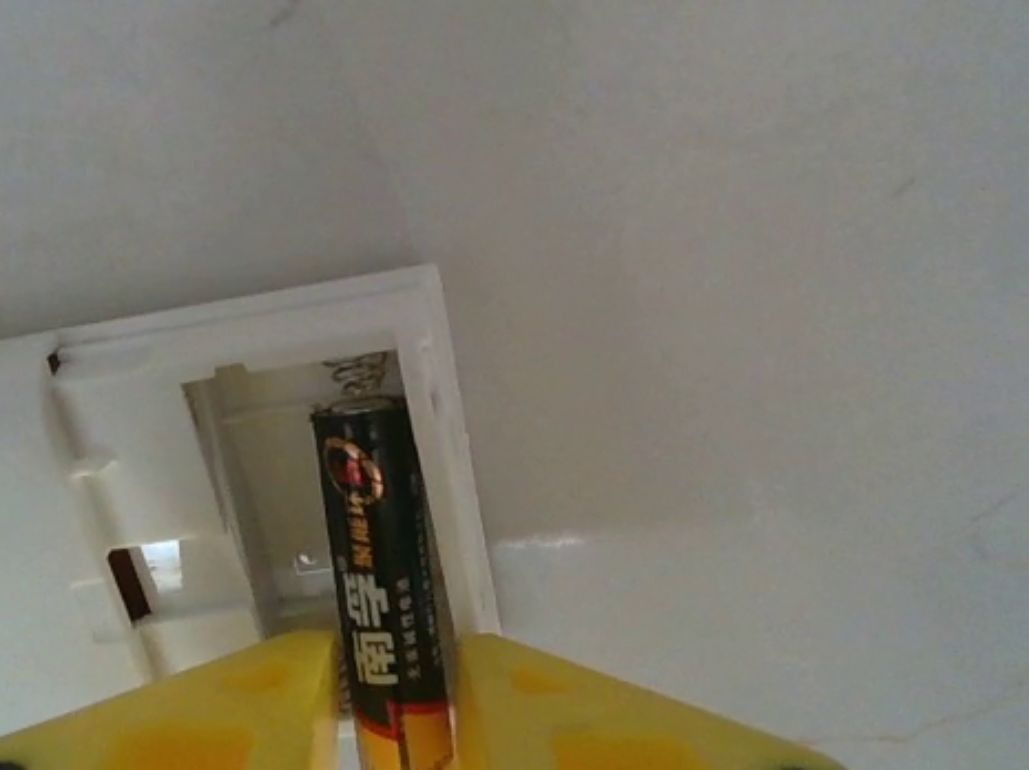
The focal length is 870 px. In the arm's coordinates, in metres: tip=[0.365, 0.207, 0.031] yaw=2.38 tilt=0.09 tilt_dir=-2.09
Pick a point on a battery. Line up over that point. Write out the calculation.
Battery: pixel (375, 496)
Going straight down, the gripper lands at: (399, 673)
Gap right in the image ≈ -0.002 m
Gap up in the image ≈ 0.023 m
Image right, in the arm's axes = (cos(yaw), sin(yaw)) = (cos(2.38), sin(2.38)) = (-0.724, 0.690)
Image up, in the arm's axes = (-sin(yaw), cos(yaw)) = (-0.690, -0.724)
Move = gap right * image right + gap up * image up = -0.002 * (-0.724, 0.690) + 0.023 * (-0.690, -0.724) = (-0.014, -0.018) m
New position = tip + move = (0.365, 0.207) + (-0.014, -0.018) = (0.351, 0.189) m
Distance to move = sqrt((-0.014)^2 + (-0.018)^2) = 0.023 m
Lined up already (within 0.02 m)? 0.023 >= 0.02, so no
